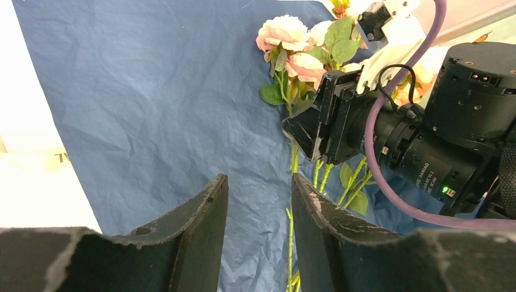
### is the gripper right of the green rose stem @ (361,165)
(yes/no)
No.

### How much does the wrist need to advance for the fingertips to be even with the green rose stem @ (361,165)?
Approx. 0.161 metres.

